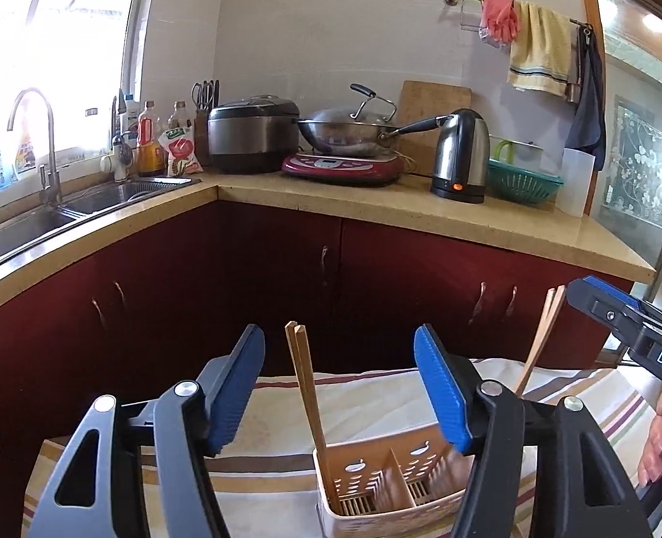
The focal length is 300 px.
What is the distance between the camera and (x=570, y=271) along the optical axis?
0.474 m

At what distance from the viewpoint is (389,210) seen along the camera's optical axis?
57.1 centimetres

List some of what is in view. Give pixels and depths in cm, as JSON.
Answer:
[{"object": "beige slotted utensil holder", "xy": [389, 494], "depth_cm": 20.1}, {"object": "striped tablecloth", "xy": [267, 470], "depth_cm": 28.3}]

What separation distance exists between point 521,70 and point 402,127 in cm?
56.4

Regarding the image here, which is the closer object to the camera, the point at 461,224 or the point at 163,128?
the point at 461,224

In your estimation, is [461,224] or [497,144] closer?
[461,224]

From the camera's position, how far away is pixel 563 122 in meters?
0.734

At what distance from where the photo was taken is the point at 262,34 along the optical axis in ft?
3.335

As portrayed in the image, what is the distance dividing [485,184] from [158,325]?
2.863 ft

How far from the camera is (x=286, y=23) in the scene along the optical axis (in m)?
0.959

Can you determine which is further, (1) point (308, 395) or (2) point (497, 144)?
(2) point (497, 144)

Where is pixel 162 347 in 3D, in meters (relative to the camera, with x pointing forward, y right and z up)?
(0.625, -0.412, -0.194)

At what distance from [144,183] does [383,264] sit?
2.542 ft

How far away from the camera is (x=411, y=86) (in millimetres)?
903

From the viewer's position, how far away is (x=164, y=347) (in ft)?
2.068

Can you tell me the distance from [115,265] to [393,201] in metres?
0.591

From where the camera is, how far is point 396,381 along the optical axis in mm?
432

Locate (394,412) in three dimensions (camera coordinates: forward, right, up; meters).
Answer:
(0.380, 0.088, -0.204)
